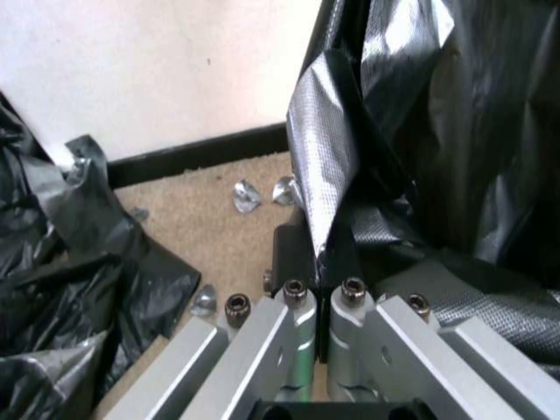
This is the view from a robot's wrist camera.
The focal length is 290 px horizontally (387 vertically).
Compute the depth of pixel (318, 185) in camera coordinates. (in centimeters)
12.8 cm
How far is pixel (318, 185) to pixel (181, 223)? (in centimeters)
45.5 cm
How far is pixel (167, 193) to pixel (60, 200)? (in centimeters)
19.0 cm
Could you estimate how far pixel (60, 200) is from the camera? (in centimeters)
52.7 cm
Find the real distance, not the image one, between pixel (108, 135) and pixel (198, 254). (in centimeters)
26.5 cm
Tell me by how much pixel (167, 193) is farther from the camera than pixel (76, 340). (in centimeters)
23.0 cm
